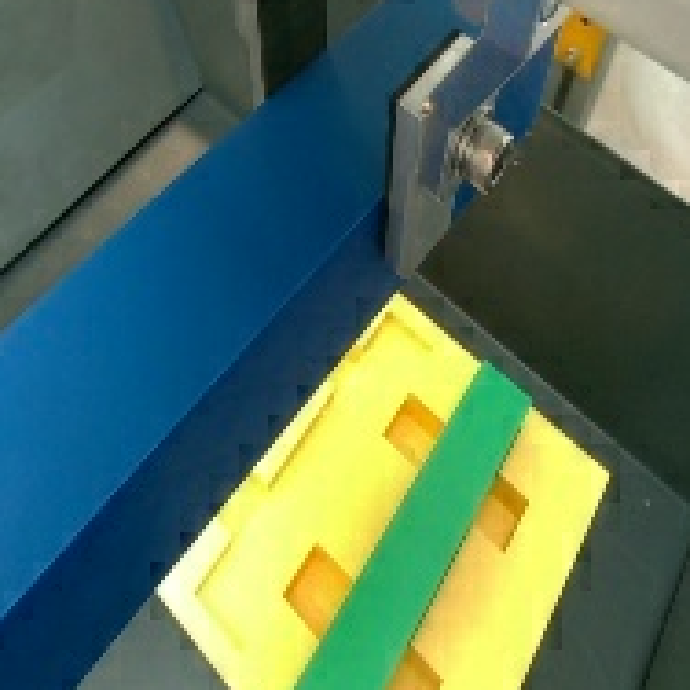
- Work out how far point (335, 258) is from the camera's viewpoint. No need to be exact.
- The camera is 0.13 meters from point (335, 258).
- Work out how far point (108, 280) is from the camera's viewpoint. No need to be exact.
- The camera is 0.12 meters from point (108, 280).
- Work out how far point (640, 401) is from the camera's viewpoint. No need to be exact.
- The camera is 0.43 meters from point (640, 401).
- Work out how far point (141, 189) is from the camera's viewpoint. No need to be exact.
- The camera is 0.53 meters from point (141, 189).
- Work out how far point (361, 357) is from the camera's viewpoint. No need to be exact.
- The camera is 0.43 meters from point (361, 357).
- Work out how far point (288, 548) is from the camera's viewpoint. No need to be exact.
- The camera is 0.36 meters from point (288, 548).
